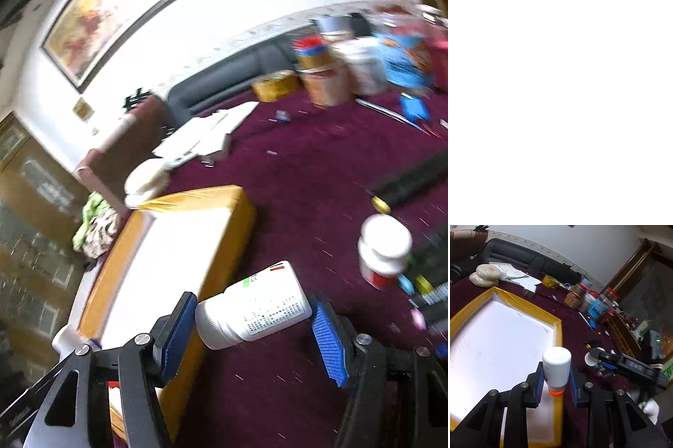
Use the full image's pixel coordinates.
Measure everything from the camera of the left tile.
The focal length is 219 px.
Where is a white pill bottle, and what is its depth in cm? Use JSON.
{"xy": [255, 310], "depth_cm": 10.1}
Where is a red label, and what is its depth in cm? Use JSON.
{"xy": [379, 278], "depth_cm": 14.0}
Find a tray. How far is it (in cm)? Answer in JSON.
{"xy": [234, 227], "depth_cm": 23.3}
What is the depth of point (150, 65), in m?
1.250
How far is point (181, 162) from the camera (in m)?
0.464
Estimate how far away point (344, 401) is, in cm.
11.7
